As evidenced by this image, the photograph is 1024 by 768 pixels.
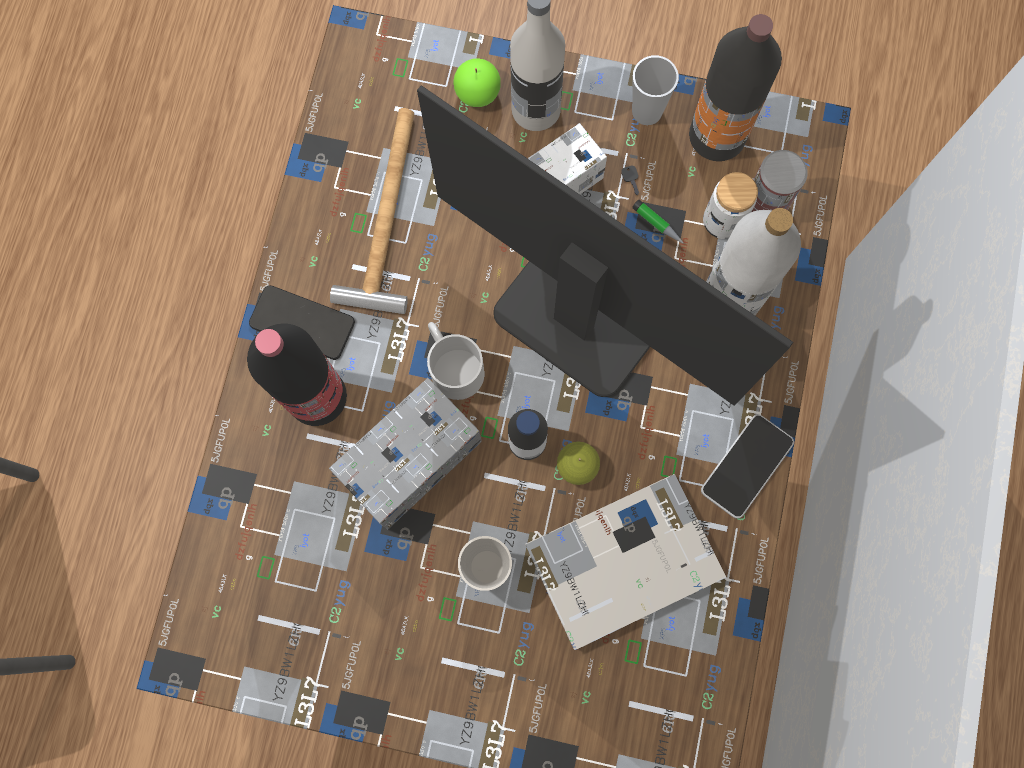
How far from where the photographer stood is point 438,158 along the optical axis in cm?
140.4

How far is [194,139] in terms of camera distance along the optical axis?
2354 millimetres

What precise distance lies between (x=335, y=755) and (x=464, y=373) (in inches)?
35.87

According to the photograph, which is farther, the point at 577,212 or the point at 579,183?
the point at 579,183

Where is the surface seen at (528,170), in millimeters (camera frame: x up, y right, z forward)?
(241, 19, 1231)

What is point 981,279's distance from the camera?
1.45 m

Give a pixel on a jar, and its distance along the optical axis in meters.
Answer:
[729,204], 1.518 meters

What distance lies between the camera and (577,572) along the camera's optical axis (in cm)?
150.5

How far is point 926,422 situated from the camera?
1545 mm

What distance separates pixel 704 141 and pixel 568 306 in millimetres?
352

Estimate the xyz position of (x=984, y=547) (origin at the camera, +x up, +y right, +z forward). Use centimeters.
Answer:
(-18.8, 54.4, 125.5)

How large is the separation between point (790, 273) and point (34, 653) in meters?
1.59

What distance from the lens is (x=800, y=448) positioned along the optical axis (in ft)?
7.20

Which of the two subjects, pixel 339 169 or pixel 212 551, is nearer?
pixel 212 551

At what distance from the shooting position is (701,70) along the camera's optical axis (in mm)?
2379

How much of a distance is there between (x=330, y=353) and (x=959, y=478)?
0.87 metres

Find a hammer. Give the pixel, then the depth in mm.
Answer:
(382, 231), 1613 mm

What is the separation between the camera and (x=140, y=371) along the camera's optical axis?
88.28 inches

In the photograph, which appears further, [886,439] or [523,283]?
[886,439]
